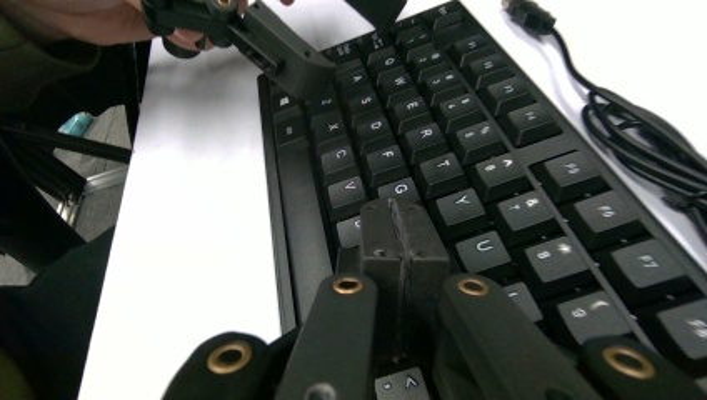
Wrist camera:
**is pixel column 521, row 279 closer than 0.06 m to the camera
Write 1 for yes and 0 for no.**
0

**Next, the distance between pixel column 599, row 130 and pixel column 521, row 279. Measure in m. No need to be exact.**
0.08 m

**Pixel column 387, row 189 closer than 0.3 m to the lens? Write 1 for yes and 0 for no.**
1

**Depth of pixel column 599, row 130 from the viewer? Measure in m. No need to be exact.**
0.15 m

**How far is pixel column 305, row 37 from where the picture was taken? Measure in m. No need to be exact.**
0.26 m

